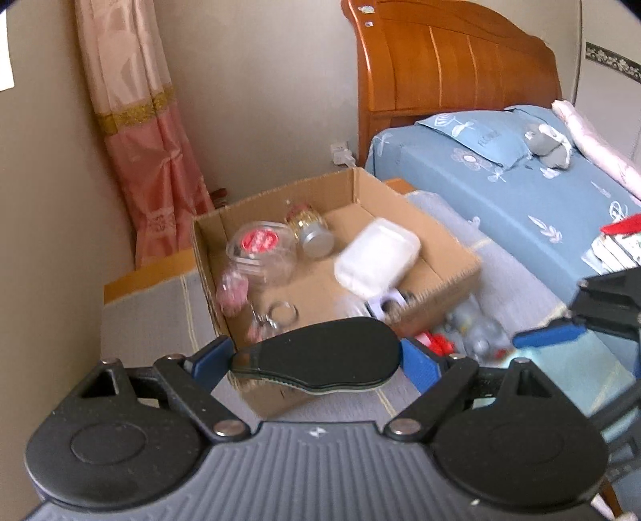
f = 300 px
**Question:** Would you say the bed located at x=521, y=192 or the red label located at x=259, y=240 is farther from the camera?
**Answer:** the bed

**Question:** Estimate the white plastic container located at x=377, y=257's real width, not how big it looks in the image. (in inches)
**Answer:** 2.6 in

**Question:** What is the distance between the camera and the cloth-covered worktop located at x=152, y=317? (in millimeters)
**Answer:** 329 mm

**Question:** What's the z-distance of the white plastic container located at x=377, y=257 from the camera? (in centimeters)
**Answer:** 30.2 cm

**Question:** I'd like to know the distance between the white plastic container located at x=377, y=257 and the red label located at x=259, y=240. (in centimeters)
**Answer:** 13.5 cm

